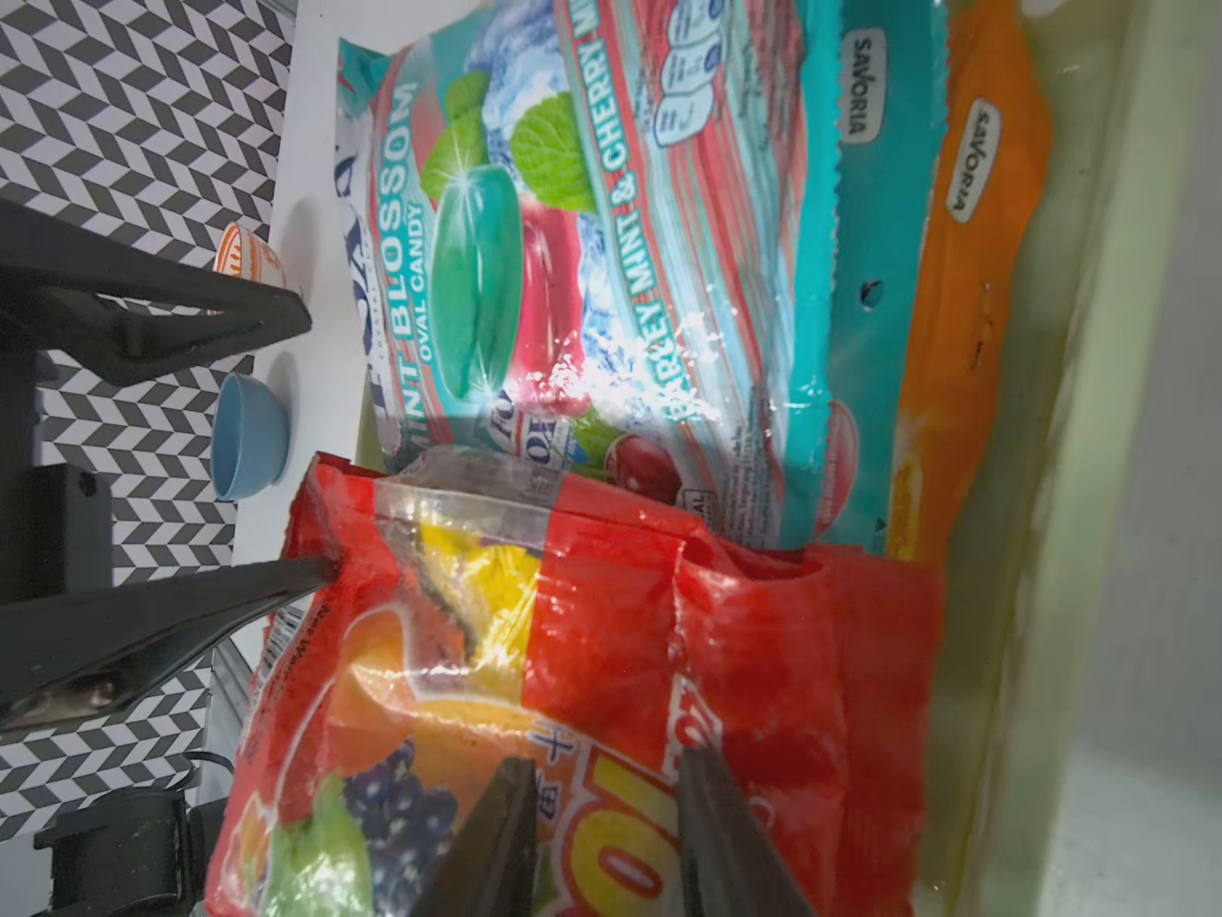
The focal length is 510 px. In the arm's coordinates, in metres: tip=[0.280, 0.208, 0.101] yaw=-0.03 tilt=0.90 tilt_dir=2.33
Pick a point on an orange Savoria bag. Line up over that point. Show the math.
Orange Savoria bag: at (979, 333)
Where the gripper would land: (595, 772)
Error right in the picture ≈ 0.058 m
Error up in the picture ≈ 0.082 m
Picture right, in the arm's axes = (cos(yaw), sin(yaw)) = (cos(-0.03), sin(-0.03)) = (1.000, -0.030)
Picture up, in the arm's axes = (-sin(yaw), cos(yaw)) = (0.030, 1.000)
Move = error right × picture right + error up × picture up = 0.058 × (1.000, -0.030) + 0.082 × (0.030, 1.000) = (0.060, 0.080) m
New position = tip + move = (0.280, 0.208) + (0.060, 0.080) = (0.340, 0.288) m
Distance to move = √(0.060² + 0.080²) = 0.100 m
Lined up already (within 0.02 m)? 0.100 ≥ 0.02, so no
